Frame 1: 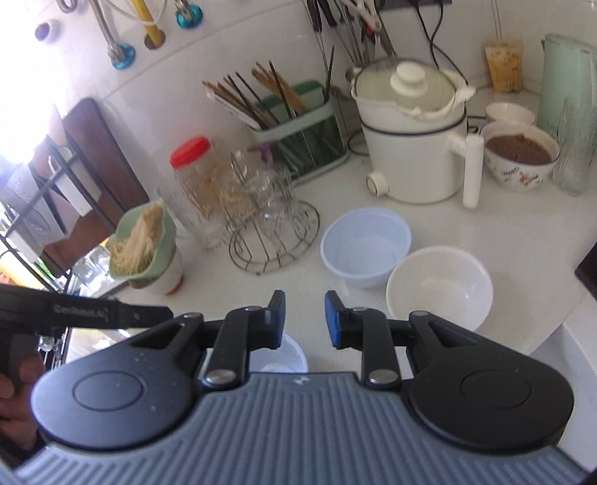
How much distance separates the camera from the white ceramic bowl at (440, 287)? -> It's 0.308 meters away.
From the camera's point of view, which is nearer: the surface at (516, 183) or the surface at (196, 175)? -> The surface at (516, 183), it seems.
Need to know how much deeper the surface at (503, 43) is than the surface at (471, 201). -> About 0.162 meters.
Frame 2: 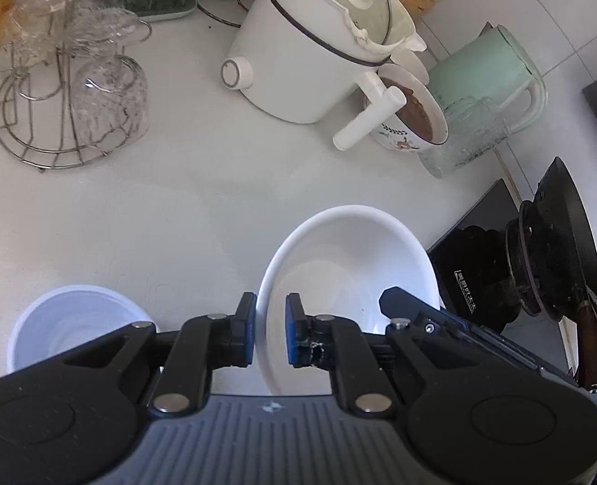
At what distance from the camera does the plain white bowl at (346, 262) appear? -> Maybe 0.205 meters.
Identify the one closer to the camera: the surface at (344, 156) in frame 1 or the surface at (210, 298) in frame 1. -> Closer: the surface at (210, 298) in frame 1
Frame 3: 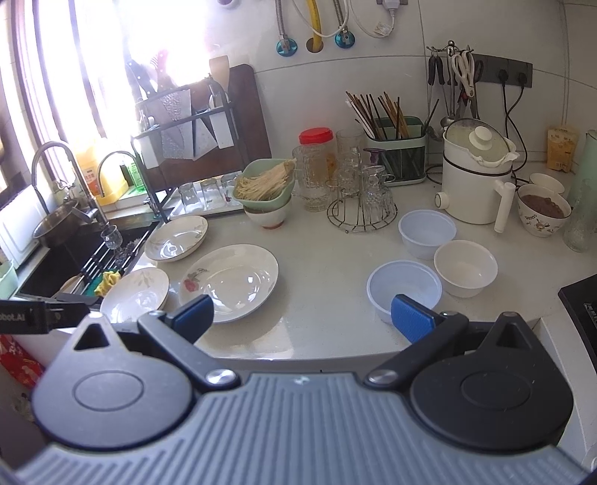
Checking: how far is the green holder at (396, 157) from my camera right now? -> Estimated at 0.689 meters.
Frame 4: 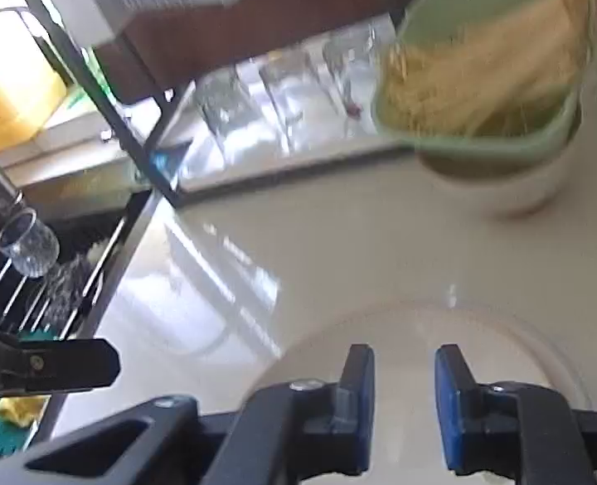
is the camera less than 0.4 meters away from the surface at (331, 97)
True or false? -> False.
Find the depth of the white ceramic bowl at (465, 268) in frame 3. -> The white ceramic bowl at (465, 268) in frame 3 sits about 0.445 meters away.
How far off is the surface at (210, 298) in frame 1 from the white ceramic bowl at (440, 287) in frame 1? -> Around 0.345 meters.
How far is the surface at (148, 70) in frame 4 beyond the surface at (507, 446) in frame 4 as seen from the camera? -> Close to 0.519 meters.
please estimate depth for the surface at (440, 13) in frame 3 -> The depth is 0.515 meters.
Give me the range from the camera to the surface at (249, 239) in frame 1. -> Close to 0.494 meters.
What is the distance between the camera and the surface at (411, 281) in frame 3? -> The camera is 0.433 meters from the surface at (411, 281) in frame 3.
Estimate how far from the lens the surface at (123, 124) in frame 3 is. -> About 0.845 meters.
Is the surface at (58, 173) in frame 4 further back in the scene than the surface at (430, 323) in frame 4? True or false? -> True.
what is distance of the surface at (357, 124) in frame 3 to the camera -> Estimated at 0.743 meters.
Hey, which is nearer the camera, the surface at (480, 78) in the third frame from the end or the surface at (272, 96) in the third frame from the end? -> The nearer one is the surface at (272, 96) in the third frame from the end.
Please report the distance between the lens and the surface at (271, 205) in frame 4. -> Looks like 0.557 meters.
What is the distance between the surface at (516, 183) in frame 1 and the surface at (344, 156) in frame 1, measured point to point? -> Straight line: 0.346 meters.
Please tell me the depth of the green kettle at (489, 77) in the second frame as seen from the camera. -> 0.501 meters from the camera.
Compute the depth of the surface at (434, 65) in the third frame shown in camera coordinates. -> Close to 0.571 meters.
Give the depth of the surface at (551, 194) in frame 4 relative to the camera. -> About 0.382 meters from the camera.
